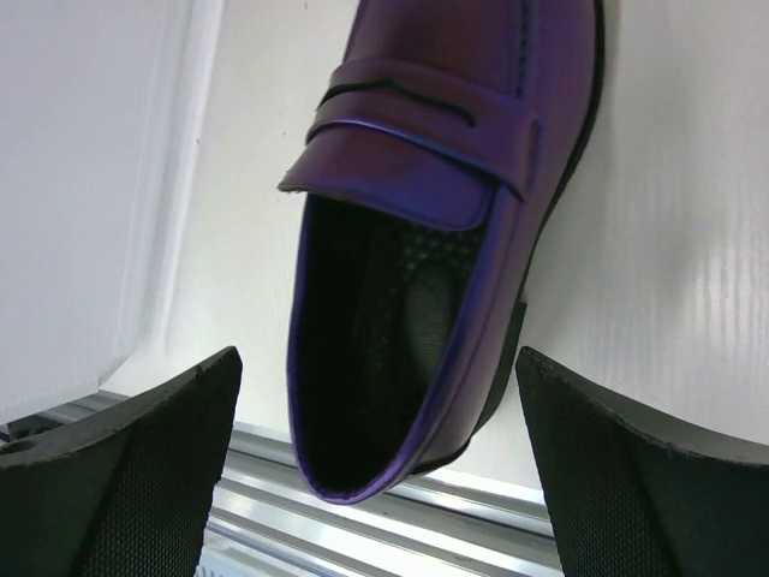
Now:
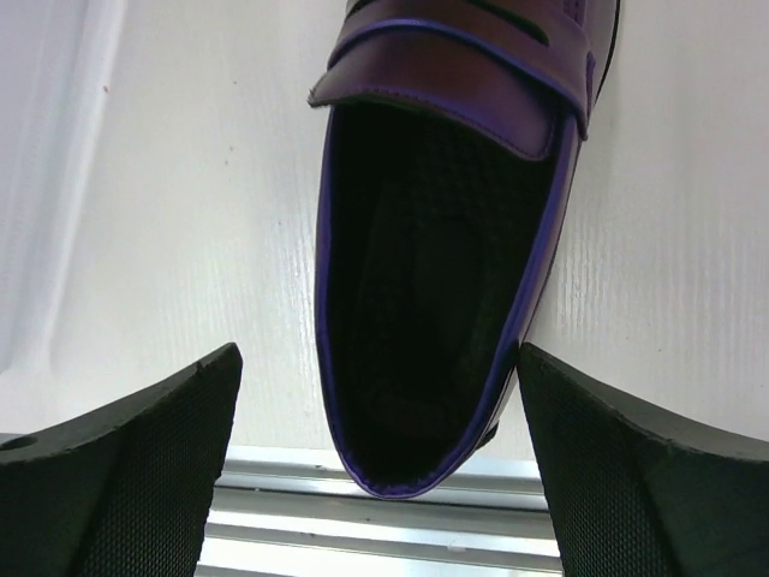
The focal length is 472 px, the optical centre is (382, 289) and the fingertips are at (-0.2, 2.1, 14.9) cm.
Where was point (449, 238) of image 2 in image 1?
[435, 280]
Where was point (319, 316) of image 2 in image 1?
[290, 349]
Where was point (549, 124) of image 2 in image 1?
[483, 195]
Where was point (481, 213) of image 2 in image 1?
[462, 258]
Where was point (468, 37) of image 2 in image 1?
[397, 133]
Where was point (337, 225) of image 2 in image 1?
[311, 277]
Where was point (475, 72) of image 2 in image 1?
[401, 161]
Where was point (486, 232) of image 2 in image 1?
[465, 276]
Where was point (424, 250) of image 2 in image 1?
[413, 289]
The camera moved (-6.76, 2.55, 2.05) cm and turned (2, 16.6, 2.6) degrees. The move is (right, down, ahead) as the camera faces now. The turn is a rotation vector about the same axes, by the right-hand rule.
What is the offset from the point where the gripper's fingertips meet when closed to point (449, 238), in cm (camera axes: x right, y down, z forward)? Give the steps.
In image 1: (435, 280)
Lens distortion: small
With the camera's turn undone = (435, 280) rotated by (-2, -16.6, -2.6) degrees = (297, 297)
Shift in x = 297 − 449 = -152 px
Pixels from centre = 297 − 382 = -85 px
Depth = (focal length × move right − pixels from centre × move ahead) / shift = (472 × (-6.76) − (-85) × 2.05) / (-152) = (-3190.72 − (-174.25)) / (-152) = -3016.47 / (-152) = 19.8 cm
Right of the camera = (x − centre x) × depth / focal length = (449 − 382) × 19.8 / 472 = 2.8 cm
Down from the camera = (y − centre y) × depth / focal length = (238 − 289) × 19.8 / 472 = -2.1 cm
From the fingertips = (right, down, depth) − fingertips = (2.8, -2.1, 19.8) − (-0.2, 2.1, 14.9) = (3.0, -4.2, 4.9) cm
If I closed now, would that point be between the fingertips? no
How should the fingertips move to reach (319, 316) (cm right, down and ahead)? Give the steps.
In image 1: (290, 349)
Lens distortion: small
With the camera's turn undone = (290, 349) rotated by (-2, -16.6, -2.6) degrees = (138, 381)
Shift in x = 138 − 319 = -181 px
Pixels from centre = 138 − 382 = -244 px
Depth = (focal length × move right − pixels from centre × move ahead) / shift = (472 × (-6.76) − (-244) × 2.05) / (-181) = (-3190.72 − (-500.2)) / (-181) = -2690.52 / (-181) = 14.9 cm
Right of the camera = (x − centre x) × depth / focal length = (319 − 382) × 14.9 / 472 = -2.0 cm
Down from the camera = (y − centre y) × depth / focal length = (316 − 289) × 14.9 / 472 = 0.9 cm
From the fingertips = (right, down, depth) − fingertips = (-2.0, 0.9, 14.9) − (-0.2, 2.1, 14.9) = (-1.8, -1.2, 0.0) cm
If I closed now, would that point be between the fingertips? maybe
